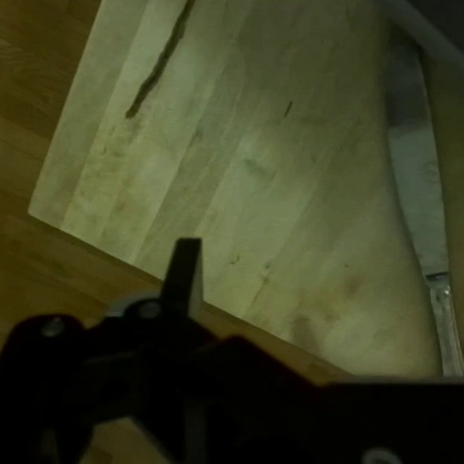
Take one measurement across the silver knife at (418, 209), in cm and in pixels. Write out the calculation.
True size ≈ 2.0 cm
Opposite edges: (402, 212), (442, 205)
Size in pixels = √((442 - 402)² + (212 - 205)²) = 41 px
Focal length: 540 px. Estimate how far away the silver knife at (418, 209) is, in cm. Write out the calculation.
Distance = focal length · true size / size in pixels = 540 · 2.0 / 41 = 26.3 cm
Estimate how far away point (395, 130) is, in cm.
26.4
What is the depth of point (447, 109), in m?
0.261
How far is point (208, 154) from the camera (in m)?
0.284
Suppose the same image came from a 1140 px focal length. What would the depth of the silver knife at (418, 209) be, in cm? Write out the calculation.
Distance = focal length · true size / size in pixels = 1140 · 2.0 / 41 = 55.6 cm
